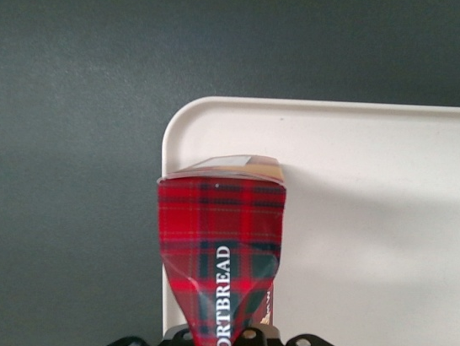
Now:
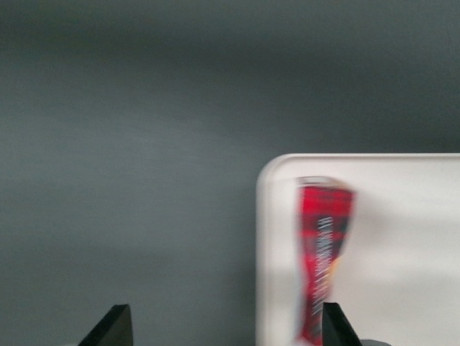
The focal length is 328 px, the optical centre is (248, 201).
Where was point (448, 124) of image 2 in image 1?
[451, 64]
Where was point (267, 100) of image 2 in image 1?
[180, 11]
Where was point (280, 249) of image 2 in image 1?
hidden
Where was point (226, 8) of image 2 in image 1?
out of view
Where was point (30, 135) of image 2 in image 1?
out of view
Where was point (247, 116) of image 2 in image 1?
[148, 35]
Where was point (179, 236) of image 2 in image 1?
[47, 220]
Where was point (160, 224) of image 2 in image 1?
[16, 201]
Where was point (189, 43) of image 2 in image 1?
out of view
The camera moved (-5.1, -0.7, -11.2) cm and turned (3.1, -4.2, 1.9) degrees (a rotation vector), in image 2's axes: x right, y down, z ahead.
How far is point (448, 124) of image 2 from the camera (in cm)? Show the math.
In image 1: (451, 64)
Lens distortion: small
Corrected for the turn = (451, 64) rotated by (-3.1, 4.2, -1.9) degrees = (476, 71)
Disparity in y = 71 - 124 = -53 px
Pixels from centre = 71 - 201 = -130 px
Depth = (focal length × move down - pixels from centre × move ahead) / disparity = (328 × (-0.7) - (-130) × (-11.2)) / (-53) = (-229.6 - 1456) / (-53) = -1685.6 / (-53) = 31.8 cm
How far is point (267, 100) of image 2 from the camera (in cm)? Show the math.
In image 1: (180, 11)
Lens distortion: small
Corrected for the turn = (180, 11) rotated by (-3.1, 4.2, -1.9) degrees = (201, 38)
Disparity in x = 201 - 267 = -66 px
Pixels from centre = 201 - 248 = -47 px
Depth = (focal length × move right - pixels from centre × move ahead) / disparity = (328 × (-5.1) - (-47) × (-11.2)) / (-66) = (-1672.8 - 526.4) / (-66) = -2199.2 / (-66) = 33.3 cm
